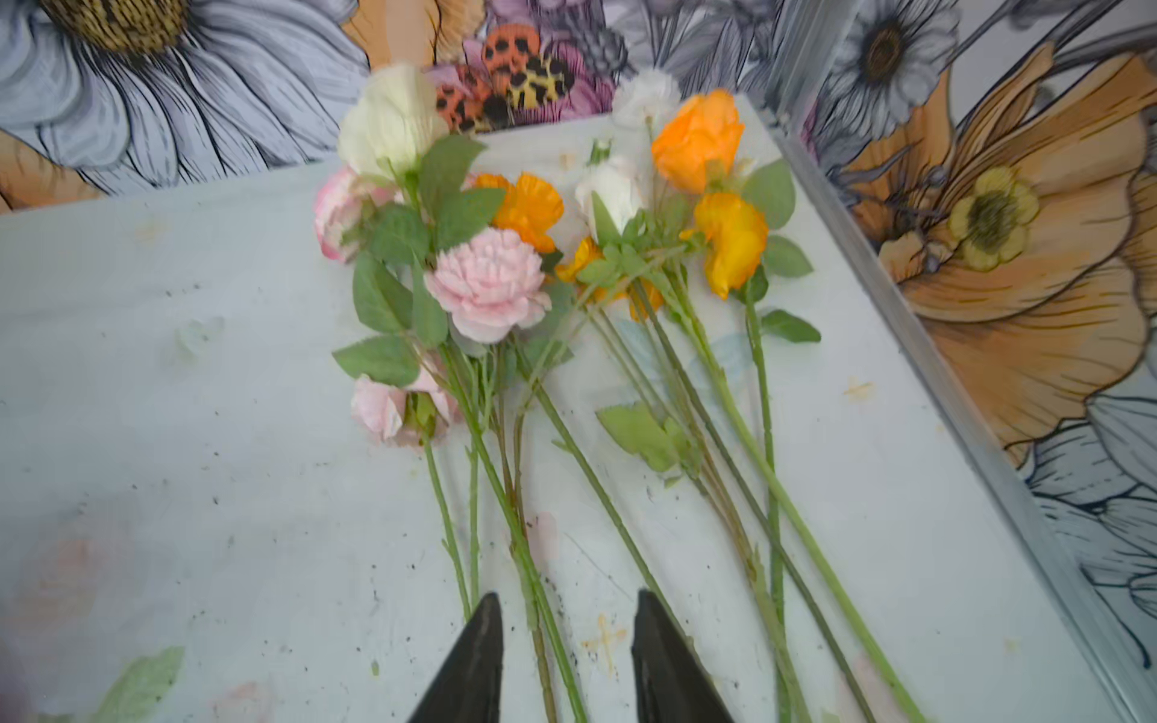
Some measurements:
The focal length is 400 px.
- How wide does the hand have to open to take the pink flower at pixel (484, 282)?
- Just about 58 mm.
- Which of the green stem at pixel (717, 375) and the pink flower at pixel (484, 282) is at the front, depth-wise?
- The pink flower is closer to the camera.
- Estimate the distance that separates the pink flower at pixel (484, 282) and the green stem at pixel (717, 375).
- Estimated: 165 mm.
